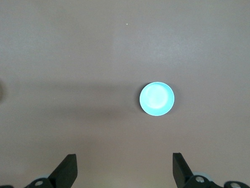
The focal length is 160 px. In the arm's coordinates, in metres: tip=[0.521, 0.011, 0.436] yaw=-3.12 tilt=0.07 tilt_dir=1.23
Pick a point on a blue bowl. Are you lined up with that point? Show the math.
Blue bowl: at (156, 99)
Going straight down, the gripper lands at: (134, 90)
Gap right in the picture ≈ 0.080 m
Gap up in the picture ≈ -0.031 m
Picture right, in the arm's axes = (cos(yaw), sin(yaw)) = (cos(-3.12), sin(-3.12)) = (-1.000, -0.022)
Picture up, in the arm's axes = (-sin(yaw), cos(yaw)) = (0.022, -1.000)
Move = gap right × picture right + gap up × picture up = 0.080 × (-1.000, -0.022) + (-0.031) × (0.022, -1.000) = (-0.081, 0.029) m
Target = tip + move = (0.521, 0.011) + (-0.081, 0.029) = (0.440, 0.040) m
Length of the move = √((-0.081)² + 0.029²) = 0.086 m
Lined up (within 0.02 m)? 0.086 ≥ 0.02, so no
